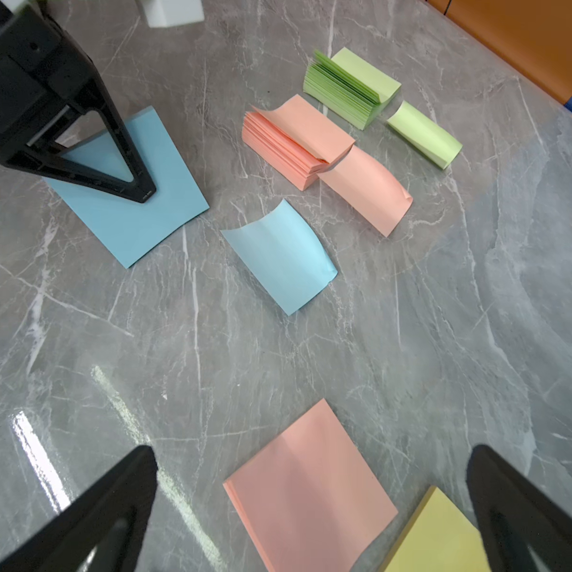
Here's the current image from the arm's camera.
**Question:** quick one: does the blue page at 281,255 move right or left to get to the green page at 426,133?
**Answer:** Right

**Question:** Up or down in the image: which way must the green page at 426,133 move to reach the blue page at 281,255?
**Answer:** Down

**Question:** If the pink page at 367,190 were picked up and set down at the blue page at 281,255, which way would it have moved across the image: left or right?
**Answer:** Left

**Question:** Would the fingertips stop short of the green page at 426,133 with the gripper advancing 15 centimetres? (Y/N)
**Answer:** Y

